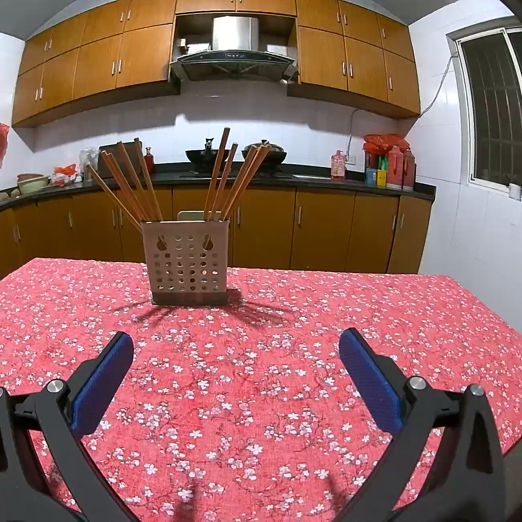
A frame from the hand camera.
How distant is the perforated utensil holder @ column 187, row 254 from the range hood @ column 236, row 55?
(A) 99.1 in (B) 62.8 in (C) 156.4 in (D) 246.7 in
(B) 62.8 in

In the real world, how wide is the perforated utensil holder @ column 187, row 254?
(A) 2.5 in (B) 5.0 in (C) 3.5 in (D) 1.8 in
(B) 5.0 in

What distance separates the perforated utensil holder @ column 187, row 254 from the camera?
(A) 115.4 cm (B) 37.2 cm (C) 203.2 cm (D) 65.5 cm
(B) 37.2 cm

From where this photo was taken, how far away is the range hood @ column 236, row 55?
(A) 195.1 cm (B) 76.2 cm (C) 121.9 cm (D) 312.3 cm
(C) 121.9 cm

